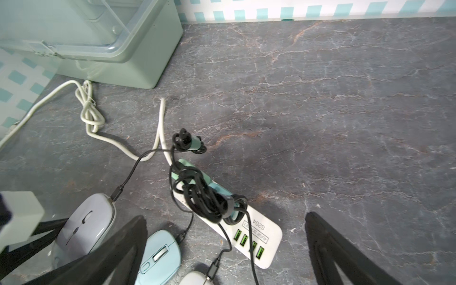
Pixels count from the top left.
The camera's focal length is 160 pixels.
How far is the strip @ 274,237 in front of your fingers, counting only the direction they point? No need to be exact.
~63 millimeters.
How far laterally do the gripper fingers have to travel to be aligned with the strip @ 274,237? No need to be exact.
Right 61 millimeters.
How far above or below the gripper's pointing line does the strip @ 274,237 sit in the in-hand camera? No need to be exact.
Down 102 millimeters.
